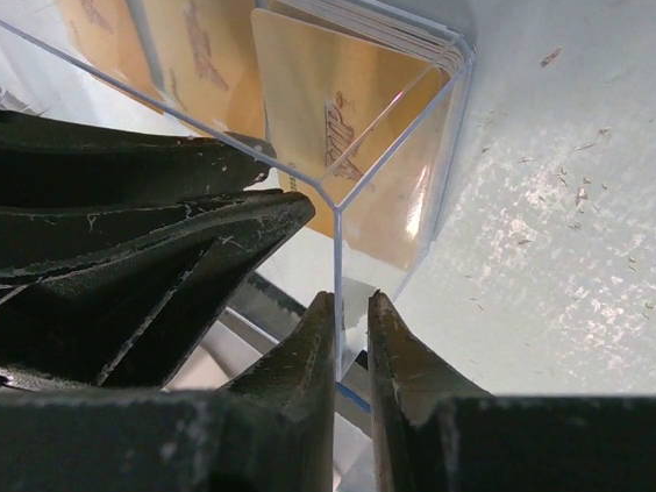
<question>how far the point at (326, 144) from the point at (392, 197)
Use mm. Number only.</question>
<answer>27</answer>
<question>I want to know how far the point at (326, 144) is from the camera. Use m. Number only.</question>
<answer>0.161</answer>
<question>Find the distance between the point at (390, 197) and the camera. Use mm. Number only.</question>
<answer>162</answer>
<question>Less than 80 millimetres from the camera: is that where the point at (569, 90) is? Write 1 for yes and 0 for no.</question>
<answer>0</answer>
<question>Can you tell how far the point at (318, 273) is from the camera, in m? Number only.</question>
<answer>0.268</answer>
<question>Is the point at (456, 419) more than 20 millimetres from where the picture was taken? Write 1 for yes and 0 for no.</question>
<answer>1</answer>
